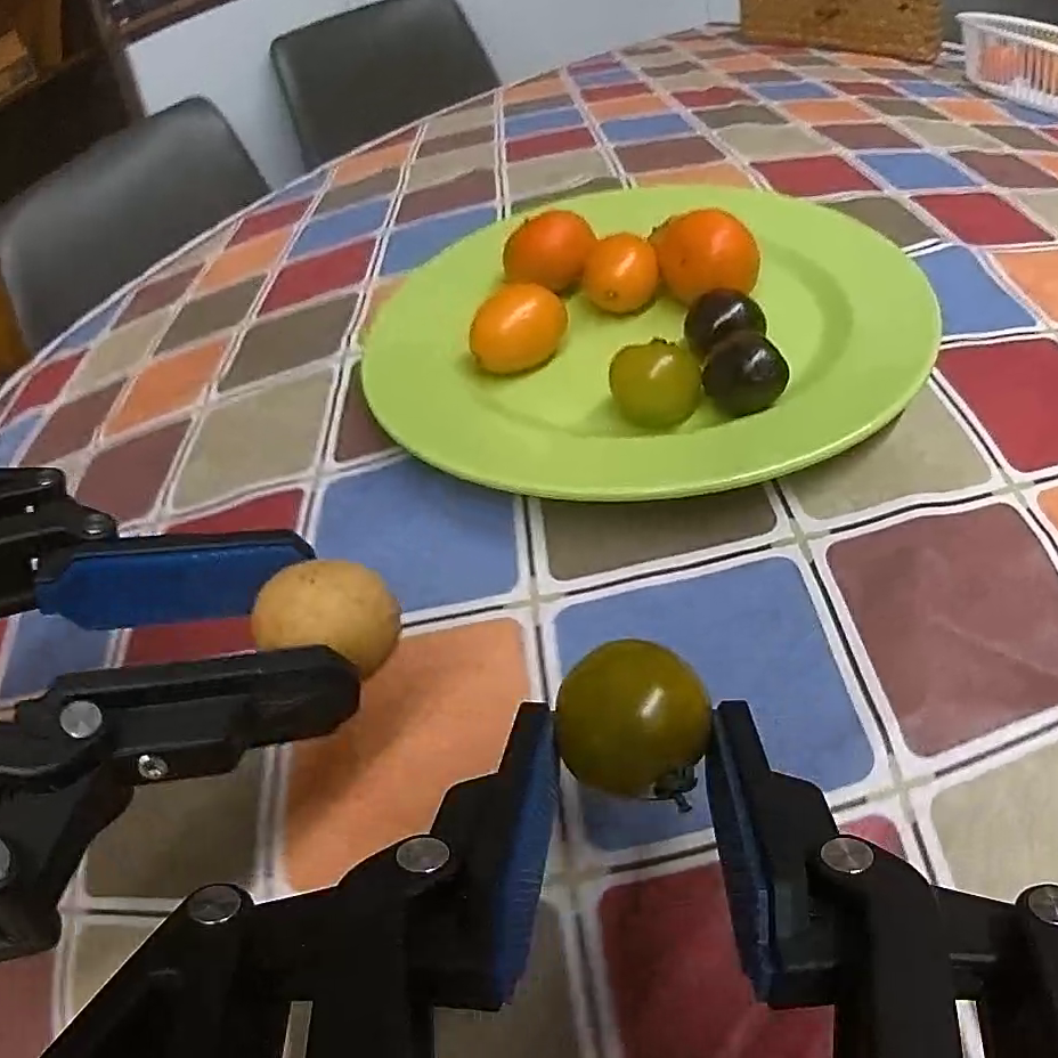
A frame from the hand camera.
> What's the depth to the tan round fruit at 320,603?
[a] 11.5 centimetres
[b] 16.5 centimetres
[a] 11.5 centimetres
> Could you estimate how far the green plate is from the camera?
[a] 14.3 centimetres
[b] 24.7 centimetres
[b] 24.7 centimetres
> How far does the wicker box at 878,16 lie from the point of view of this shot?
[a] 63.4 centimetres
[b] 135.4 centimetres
[a] 63.4 centimetres
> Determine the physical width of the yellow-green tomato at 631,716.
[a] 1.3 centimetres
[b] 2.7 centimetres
[b] 2.7 centimetres
